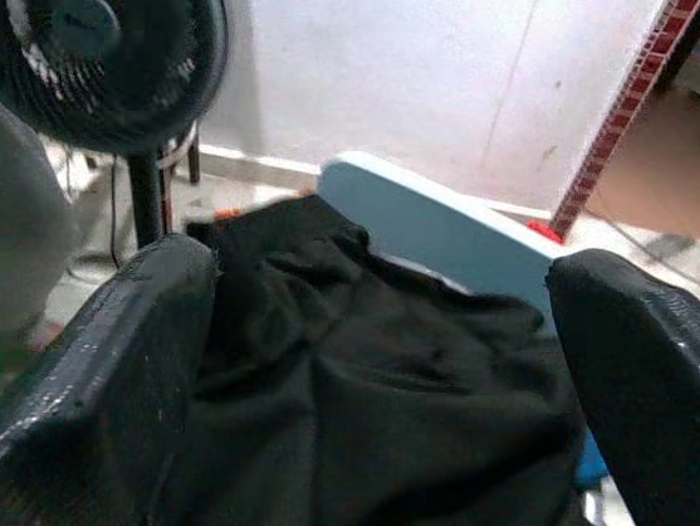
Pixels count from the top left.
### distance pixel (x=410, y=199) and pixel (x=537, y=50)
(Unit: mm) No need to be exact.
922

### Which lies at a shorter distance from the camera: pixel (x=537, y=50) or the black cloth at (x=383, y=390)?
black cloth at (x=383, y=390)

### Find the depth of pixel (x=583, y=267). (Unit: mm) No need to be exact.
88

### I need to know which is nearer the camera, pixel (x=437, y=350) or pixel (x=410, y=199).
pixel (x=437, y=350)

### Pixel (x=329, y=307) is it farther from camera than pixel (x=43, y=405)?
yes

### I'd like the distance from the camera to pixel (x=525, y=61). (Unit: mm) No need to be exact.
1204

### How long would a straight line from the black cloth at (x=383, y=390) to pixel (x=525, y=61) be in mm? No need to be exact.
1149

